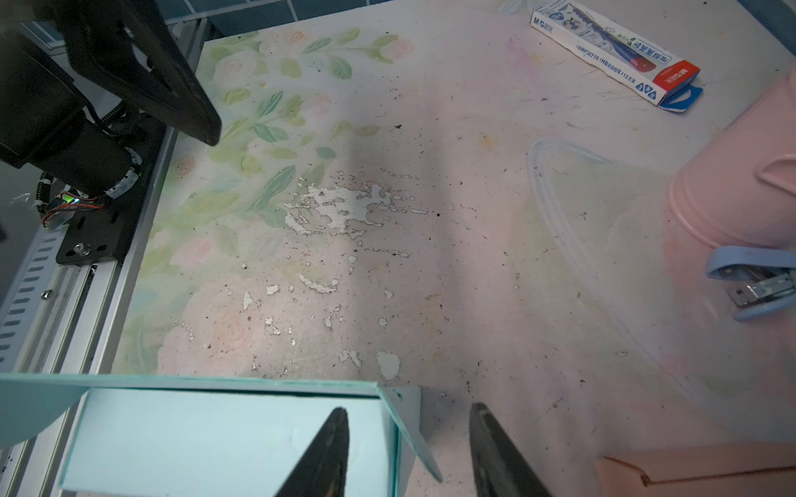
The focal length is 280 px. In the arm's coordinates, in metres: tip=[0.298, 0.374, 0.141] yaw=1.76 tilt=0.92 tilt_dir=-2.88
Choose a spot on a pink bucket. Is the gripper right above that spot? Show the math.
Pink bucket: pixel (732, 194)
Where the gripper would land: (417, 411)
Error right in the image: about 0.230 m
Error up in the image: about 0.130 m
Image right, in the arm's axes = (cos(yaw), sin(yaw)) = (cos(1.76), sin(1.76)) = (-0.188, 0.982)
Image up, in the arm's axes = (-sin(yaw), cos(yaw)) = (-0.982, -0.188)
Move = error right * image right + error up * image up = 0.230 * (-0.188, 0.982) + 0.130 * (-0.982, -0.188) = (-0.171, 0.201) m
New position = tip + move = (0.298, 0.374) + (-0.171, 0.201) = (0.127, 0.575) m
Length of the move = sqrt((-0.171)^2 + 0.201^2) = 0.264 m
Lined up (within 0.02 m)? 0.264 >= 0.02, so no
